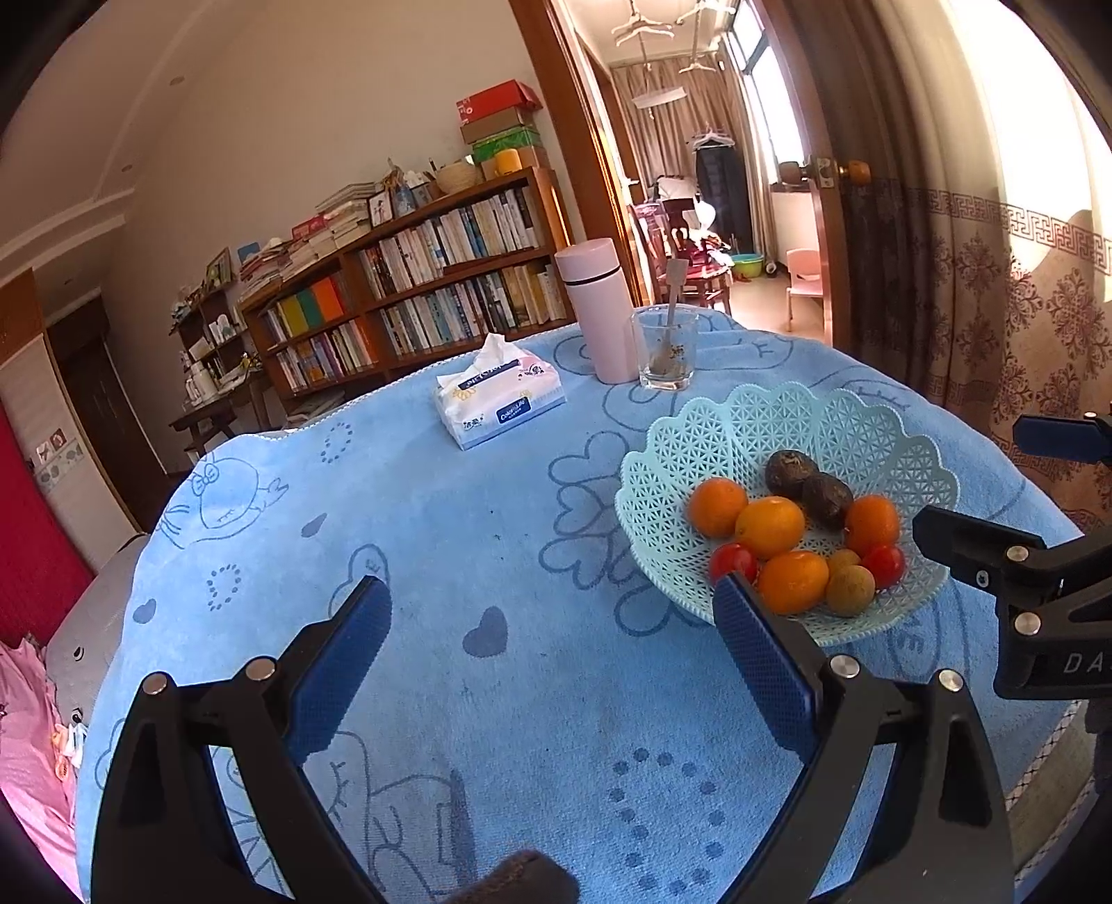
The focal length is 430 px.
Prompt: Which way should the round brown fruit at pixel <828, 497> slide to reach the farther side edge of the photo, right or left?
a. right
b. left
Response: b

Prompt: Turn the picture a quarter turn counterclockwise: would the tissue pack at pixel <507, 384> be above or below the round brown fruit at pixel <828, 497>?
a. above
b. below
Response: b

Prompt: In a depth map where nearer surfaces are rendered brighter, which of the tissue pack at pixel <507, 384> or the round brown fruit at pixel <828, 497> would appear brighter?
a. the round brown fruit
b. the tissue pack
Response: a

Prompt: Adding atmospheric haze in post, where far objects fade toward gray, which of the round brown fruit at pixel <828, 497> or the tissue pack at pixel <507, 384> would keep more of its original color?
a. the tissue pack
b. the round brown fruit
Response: b

